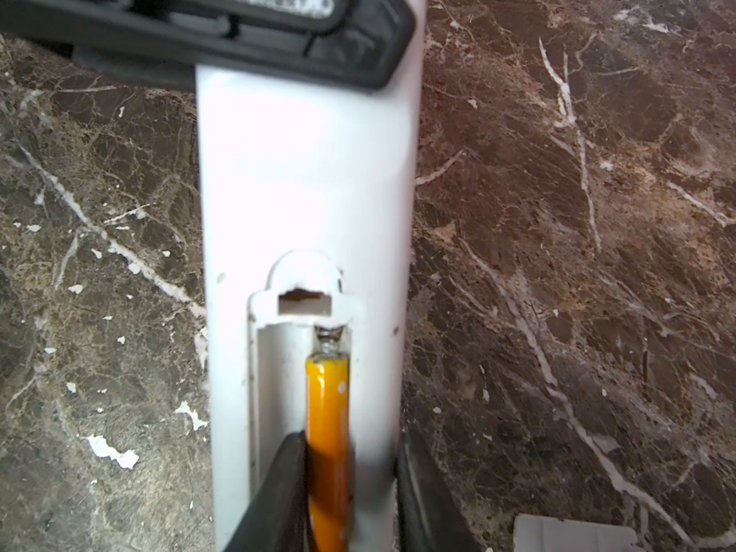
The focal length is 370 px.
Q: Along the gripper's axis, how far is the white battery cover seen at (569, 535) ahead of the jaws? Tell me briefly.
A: Looks like 4.1 cm.
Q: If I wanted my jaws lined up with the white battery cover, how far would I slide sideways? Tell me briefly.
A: About 11.2 cm to the right.
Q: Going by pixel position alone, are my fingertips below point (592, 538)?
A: No.
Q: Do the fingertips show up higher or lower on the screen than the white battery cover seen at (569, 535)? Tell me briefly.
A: The fingertips are higher in the photo.
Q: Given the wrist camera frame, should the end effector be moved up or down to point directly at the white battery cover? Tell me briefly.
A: Down.
